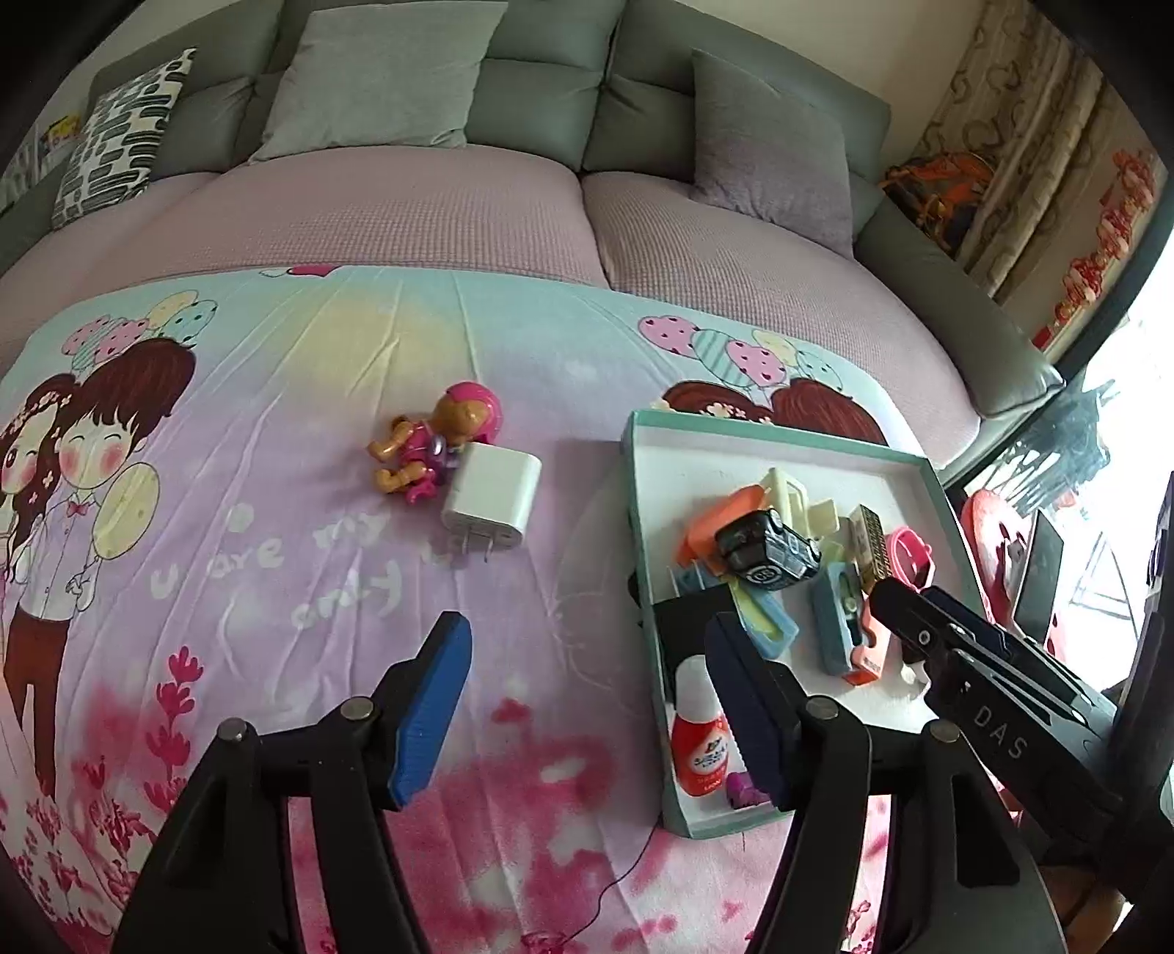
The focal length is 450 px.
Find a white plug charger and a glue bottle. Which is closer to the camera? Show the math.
White plug charger: at (495, 485), depth ~ 22.0 cm
Glue bottle: at (698, 740), depth ~ 15.9 cm
Depths: 15.9 < 22.0
Closer: glue bottle
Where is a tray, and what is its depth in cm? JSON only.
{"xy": [687, 461], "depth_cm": 28.8}
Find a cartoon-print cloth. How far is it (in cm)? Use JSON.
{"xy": [205, 555], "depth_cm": 17.7}
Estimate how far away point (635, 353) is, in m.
0.338
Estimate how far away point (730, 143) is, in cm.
60.2
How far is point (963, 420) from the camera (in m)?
0.631
